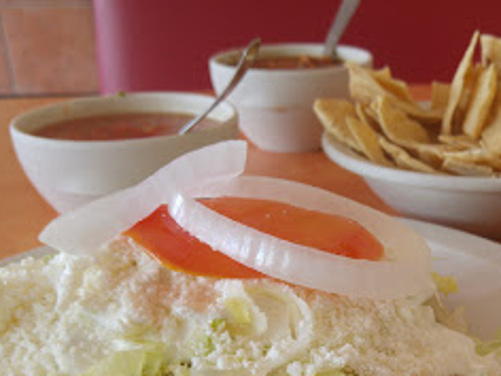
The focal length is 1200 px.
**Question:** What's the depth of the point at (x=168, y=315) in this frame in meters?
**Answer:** about 0.347 m

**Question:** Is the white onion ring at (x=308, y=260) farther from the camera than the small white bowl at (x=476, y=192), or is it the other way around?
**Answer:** the small white bowl

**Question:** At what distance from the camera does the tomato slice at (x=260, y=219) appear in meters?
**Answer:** about 0.362 m

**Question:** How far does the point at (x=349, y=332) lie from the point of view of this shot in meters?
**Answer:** about 0.343 m

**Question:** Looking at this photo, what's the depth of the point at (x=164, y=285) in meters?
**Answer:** about 0.351 m

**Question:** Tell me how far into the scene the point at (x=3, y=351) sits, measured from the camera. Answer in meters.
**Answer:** about 0.339 m

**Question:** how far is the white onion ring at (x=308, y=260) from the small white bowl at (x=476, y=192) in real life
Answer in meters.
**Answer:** about 0.121 m

